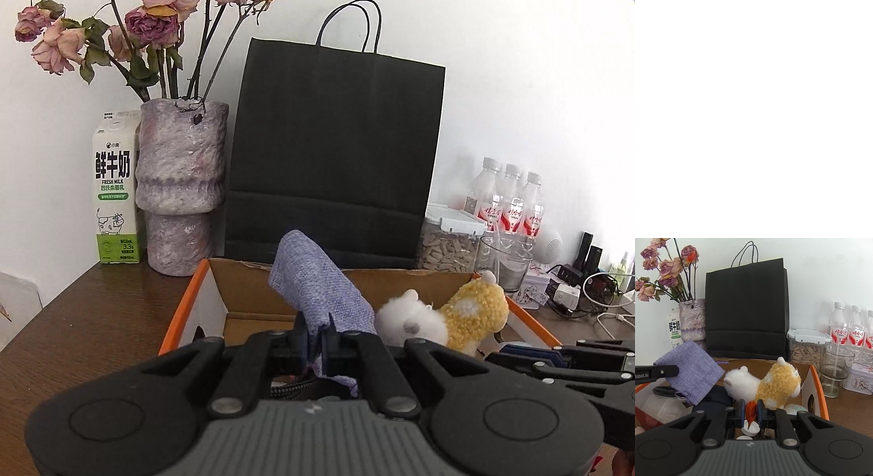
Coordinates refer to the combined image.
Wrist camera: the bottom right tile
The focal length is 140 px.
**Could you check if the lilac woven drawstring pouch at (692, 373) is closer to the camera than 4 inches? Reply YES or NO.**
NO

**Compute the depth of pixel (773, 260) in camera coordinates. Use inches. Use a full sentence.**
The range from the camera to pixel (773, 260) is 11.0 inches.

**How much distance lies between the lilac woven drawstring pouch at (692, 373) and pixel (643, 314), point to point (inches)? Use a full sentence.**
The Euclidean distance from the lilac woven drawstring pouch at (692, 373) to pixel (643, 314) measures 35.6 inches.

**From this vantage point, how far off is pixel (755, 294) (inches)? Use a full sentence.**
The depth of pixel (755, 294) is 13.2 inches.

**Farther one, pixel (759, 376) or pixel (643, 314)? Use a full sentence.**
Of pixel (759, 376) and pixel (643, 314), the one farther from the camera is pixel (643, 314).

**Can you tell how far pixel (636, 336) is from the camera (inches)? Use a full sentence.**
Along the camera's viewing axis, pixel (636, 336) is 32.4 inches out.

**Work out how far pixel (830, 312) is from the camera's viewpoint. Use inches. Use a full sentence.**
Looking through the camera, pixel (830, 312) is about 14.7 inches away.

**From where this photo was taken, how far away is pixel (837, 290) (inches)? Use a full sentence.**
Measured from the camera, pixel (837, 290) is 13.4 inches away.

